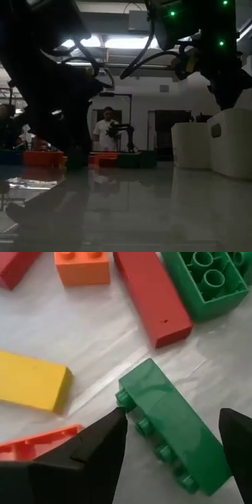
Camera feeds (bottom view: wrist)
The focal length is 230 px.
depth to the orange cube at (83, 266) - 14.1 cm
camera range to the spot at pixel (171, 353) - 14.4 cm
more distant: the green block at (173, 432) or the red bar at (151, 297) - the red bar
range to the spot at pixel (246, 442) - 7.6 cm
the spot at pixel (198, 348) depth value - 14.5 cm
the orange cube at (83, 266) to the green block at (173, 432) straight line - 11.1 cm
